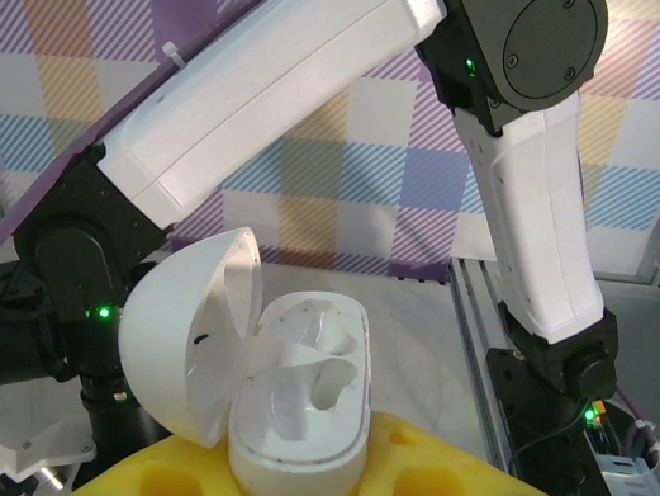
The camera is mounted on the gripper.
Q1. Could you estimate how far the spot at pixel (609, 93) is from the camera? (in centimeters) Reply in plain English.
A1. That's 64.8 cm.

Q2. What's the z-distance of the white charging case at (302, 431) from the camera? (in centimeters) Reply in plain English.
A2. I'd say 6.7 cm.

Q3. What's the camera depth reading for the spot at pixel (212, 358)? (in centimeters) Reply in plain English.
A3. Maybe 7.1 cm.

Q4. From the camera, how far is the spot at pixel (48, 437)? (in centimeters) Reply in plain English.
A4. Depth: 31.3 cm.

